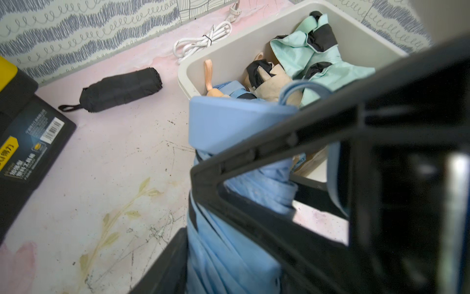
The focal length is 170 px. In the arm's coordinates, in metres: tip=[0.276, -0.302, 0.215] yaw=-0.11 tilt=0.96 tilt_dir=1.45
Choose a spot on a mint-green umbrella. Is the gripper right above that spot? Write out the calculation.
Mint-green umbrella: at (318, 66)
Spot straight below the gripper: (230, 237)
Gap right in the picture ≈ 0.138 m
Gap up in the picture ≈ 0.223 m
Picture right, in the arm's axes = (cos(yaw), sin(yaw)) = (cos(-0.11), sin(-0.11)) = (0.994, -0.110)
Picture up, in the arm's axes = (-sin(yaw), cos(yaw)) = (0.110, 0.994)
Move = gap right · picture right + gap up · picture up = 0.138 · (0.994, -0.110) + 0.223 · (0.110, 0.994) = (0.162, 0.206) m
New position = tip + move = (0.276, -0.302) + (0.162, 0.206) = (0.438, -0.096) m
Distance to move = √(0.162² + 0.206²) = 0.262 m
Lined up (within 0.02 m)? 0.262 ≥ 0.02, so no
